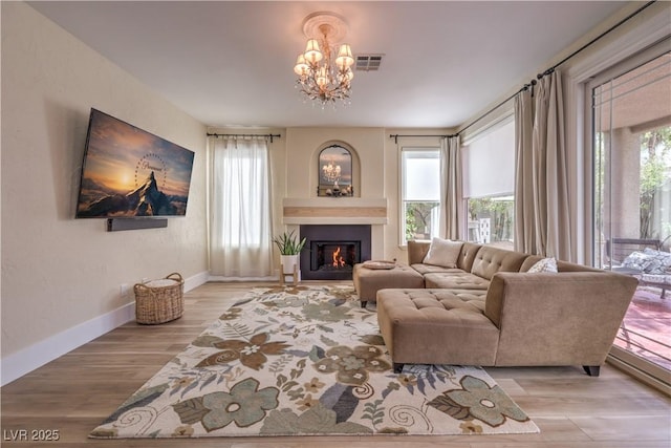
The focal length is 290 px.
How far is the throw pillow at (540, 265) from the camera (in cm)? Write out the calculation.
Opposite edges: (526, 271), (558, 271)
Physical size ≈ 25.1 cm
Apparent size = 558 - 526 = 32 px
Depth = focal length × physical size / apparent size = 290 × 25.1 / 32 = 227.5 cm
